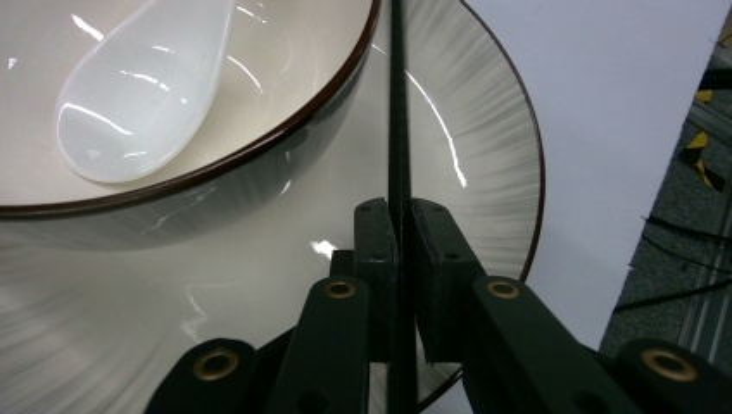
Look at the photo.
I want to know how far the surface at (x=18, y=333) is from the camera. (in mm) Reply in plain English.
The surface at (x=18, y=333) appears at a camera distance of 106 mm.
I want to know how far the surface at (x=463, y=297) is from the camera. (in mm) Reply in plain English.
The surface at (x=463, y=297) appears at a camera distance of 75 mm.
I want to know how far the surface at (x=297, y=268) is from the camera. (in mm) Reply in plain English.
The surface at (x=297, y=268) appears at a camera distance of 124 mm.
